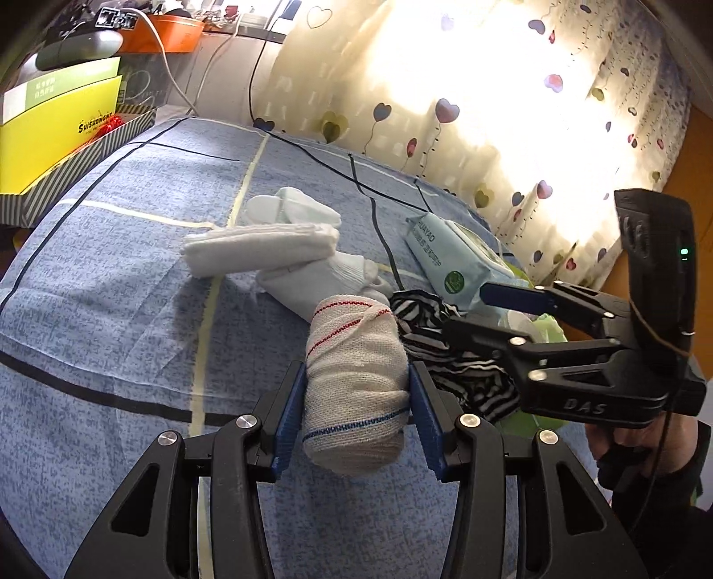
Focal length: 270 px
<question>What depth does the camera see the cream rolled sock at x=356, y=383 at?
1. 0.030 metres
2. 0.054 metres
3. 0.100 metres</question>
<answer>3</answer>
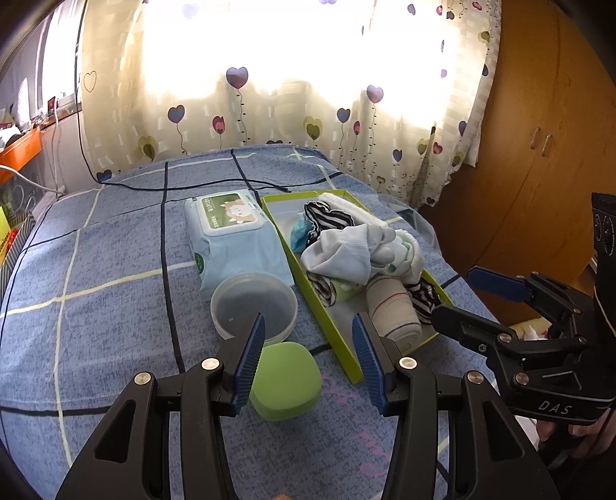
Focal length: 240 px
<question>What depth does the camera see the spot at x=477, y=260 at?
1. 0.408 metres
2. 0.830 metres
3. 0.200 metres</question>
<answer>2</answer>
